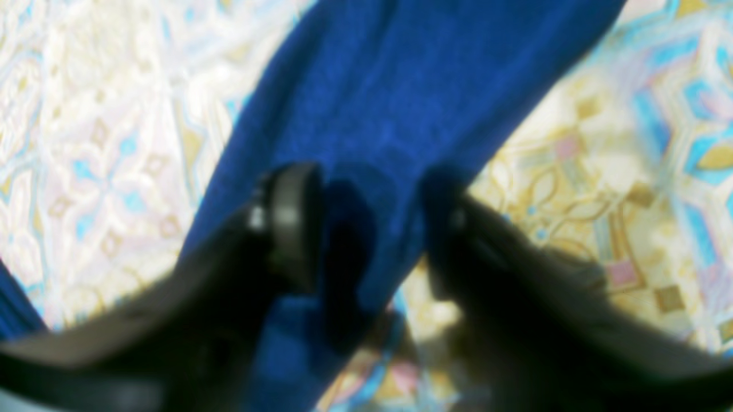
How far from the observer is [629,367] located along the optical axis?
0.043 m

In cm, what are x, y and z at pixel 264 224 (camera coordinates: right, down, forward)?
(-2.7, 0.5, 8.4)

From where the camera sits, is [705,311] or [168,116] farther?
[168,116]

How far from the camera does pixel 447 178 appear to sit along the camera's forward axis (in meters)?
0.105

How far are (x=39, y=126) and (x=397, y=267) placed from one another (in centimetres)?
22.7

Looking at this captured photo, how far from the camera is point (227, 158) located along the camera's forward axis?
126mm

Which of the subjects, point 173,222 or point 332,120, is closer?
point 332,120

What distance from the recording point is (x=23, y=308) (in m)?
0.168

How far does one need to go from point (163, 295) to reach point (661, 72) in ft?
0.511

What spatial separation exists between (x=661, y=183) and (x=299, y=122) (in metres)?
0.125

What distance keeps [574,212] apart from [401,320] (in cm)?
7.0

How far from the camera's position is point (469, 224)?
83 millimetres

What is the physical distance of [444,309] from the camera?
4.43 inches

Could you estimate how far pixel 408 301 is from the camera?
4.44 inches

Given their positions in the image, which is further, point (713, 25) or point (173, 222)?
point (173, 222)

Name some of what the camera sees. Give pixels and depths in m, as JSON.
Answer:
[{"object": "sleeve", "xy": [400, 86], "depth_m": 0.114}]

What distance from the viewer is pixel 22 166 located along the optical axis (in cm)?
18.2

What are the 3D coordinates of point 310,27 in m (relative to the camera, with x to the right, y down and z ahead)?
(-0.022, -0.071, 0.124)
